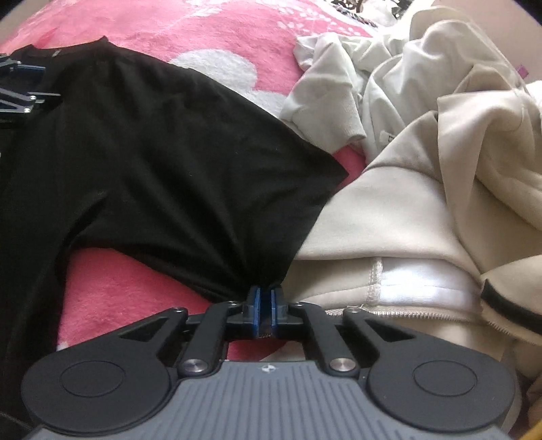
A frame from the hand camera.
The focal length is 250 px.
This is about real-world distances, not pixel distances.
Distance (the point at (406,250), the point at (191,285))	13.9 centimeters.
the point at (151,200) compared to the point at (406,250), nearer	The point at (406,250).
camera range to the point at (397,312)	12.2 centimeters.
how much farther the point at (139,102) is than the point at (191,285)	3.2 centimeters.
